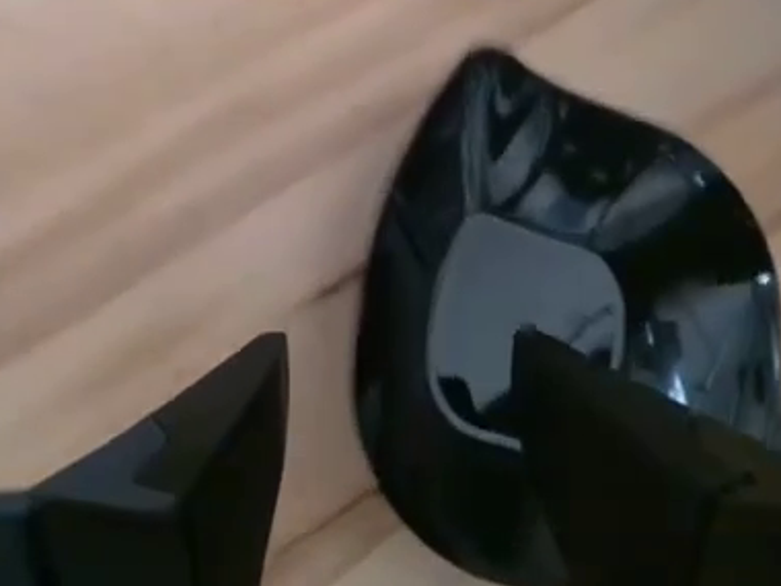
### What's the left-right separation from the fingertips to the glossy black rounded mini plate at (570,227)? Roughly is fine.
Right: 3 cm

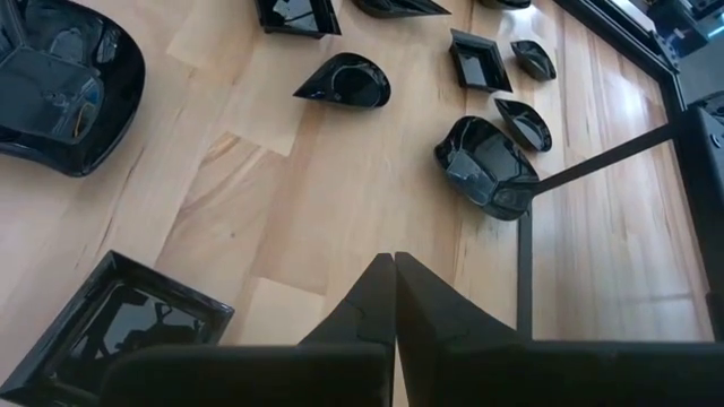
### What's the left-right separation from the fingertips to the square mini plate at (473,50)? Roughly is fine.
Right: 10 cm

